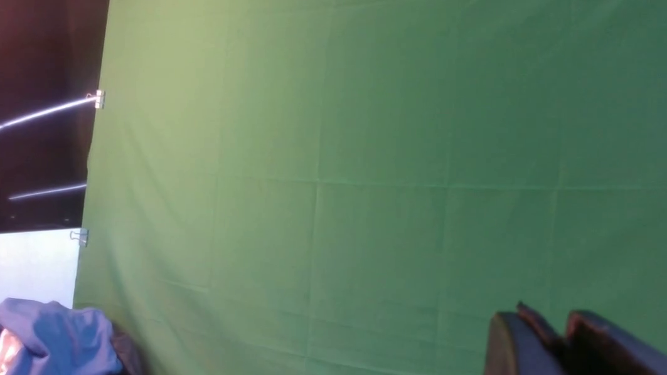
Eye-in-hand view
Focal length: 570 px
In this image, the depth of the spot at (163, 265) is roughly 0.969 meters.
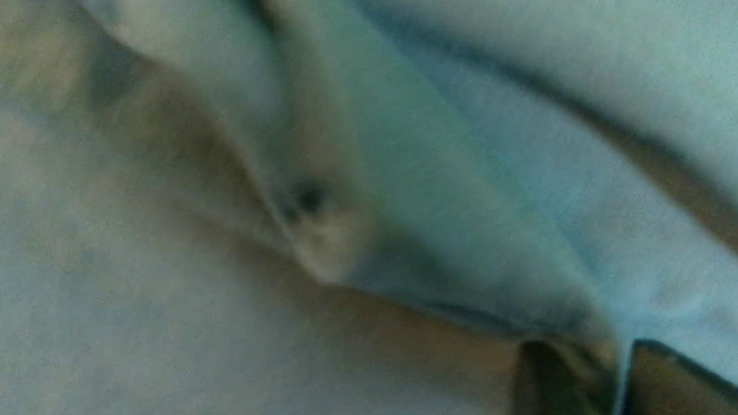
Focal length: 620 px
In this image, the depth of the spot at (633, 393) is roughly 0.118 meters.
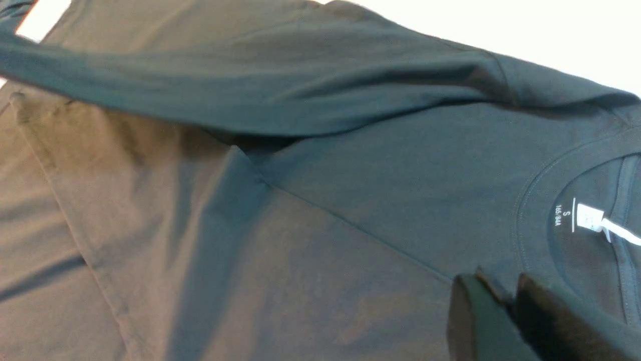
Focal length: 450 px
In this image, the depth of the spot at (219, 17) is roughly 0.512 meters.
